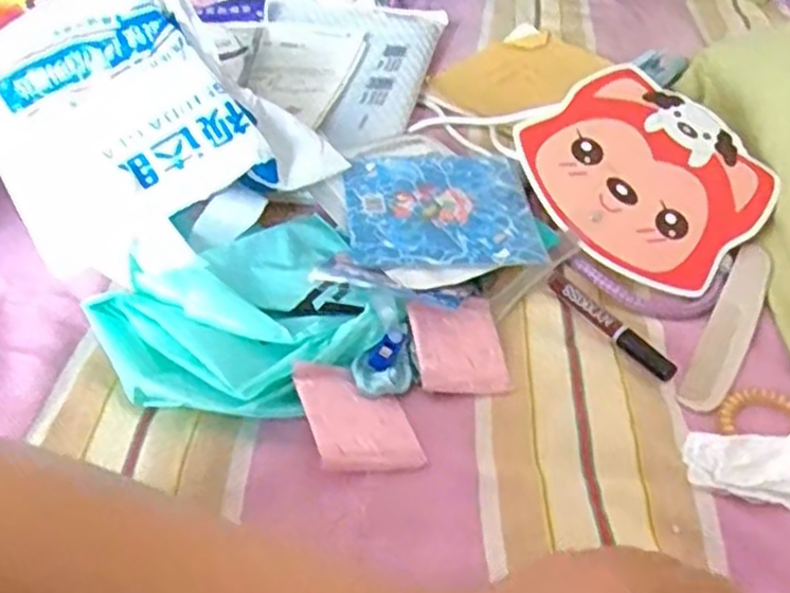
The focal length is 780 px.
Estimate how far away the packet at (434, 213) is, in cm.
53.1
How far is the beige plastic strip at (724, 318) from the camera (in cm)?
49.9
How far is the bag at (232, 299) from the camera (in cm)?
45.0
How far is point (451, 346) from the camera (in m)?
0.464
